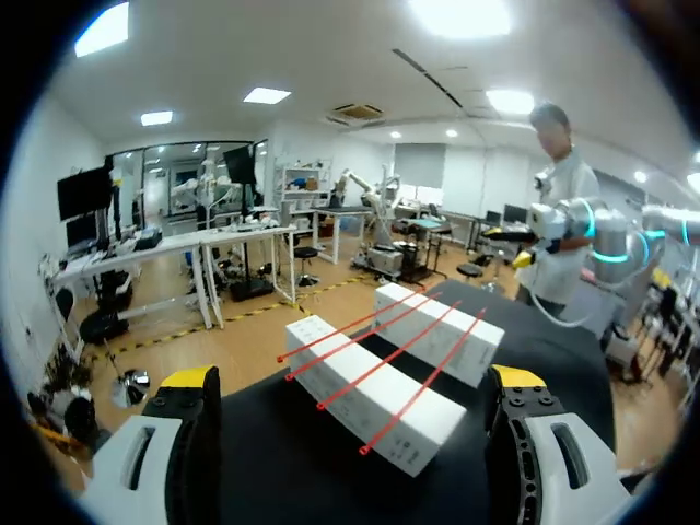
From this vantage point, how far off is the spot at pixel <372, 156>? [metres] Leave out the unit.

5.706

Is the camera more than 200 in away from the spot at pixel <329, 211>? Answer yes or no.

No.

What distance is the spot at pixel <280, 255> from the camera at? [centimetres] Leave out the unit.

354.8

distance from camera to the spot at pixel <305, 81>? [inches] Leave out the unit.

90.8

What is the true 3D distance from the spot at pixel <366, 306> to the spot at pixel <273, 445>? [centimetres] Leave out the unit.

200.4

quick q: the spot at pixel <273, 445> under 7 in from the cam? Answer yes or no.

No.

